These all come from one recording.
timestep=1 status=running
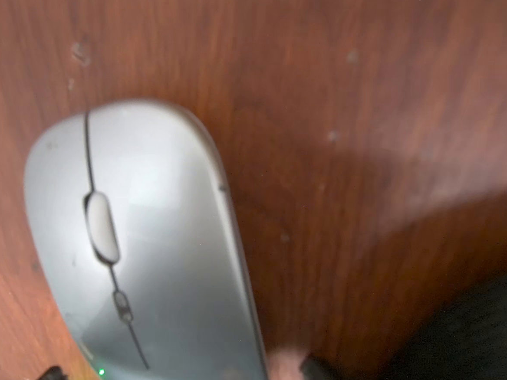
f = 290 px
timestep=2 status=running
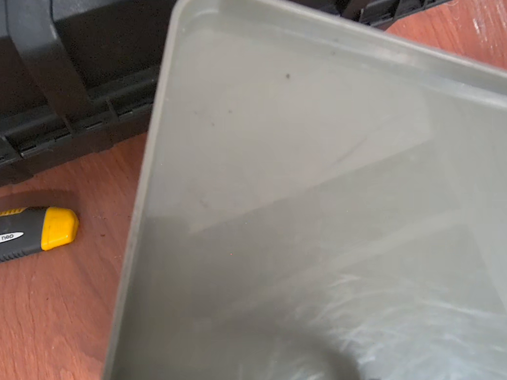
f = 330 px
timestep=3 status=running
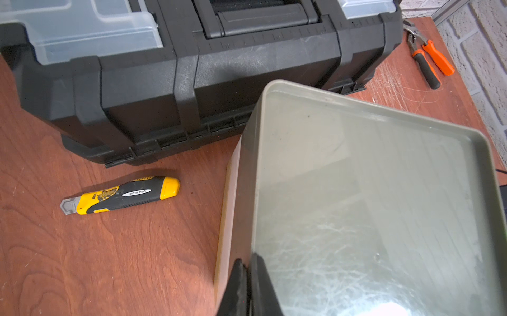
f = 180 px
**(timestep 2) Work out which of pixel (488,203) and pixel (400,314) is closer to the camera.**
Pixel (400,314).

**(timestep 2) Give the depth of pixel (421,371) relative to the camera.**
Roughly 11.1 cm.

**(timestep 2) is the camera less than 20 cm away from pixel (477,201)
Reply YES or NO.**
YES.

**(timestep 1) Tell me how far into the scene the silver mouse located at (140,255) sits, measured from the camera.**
Roughly 6.7 cm.

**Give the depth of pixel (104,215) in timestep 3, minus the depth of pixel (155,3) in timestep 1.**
20.0 cm.

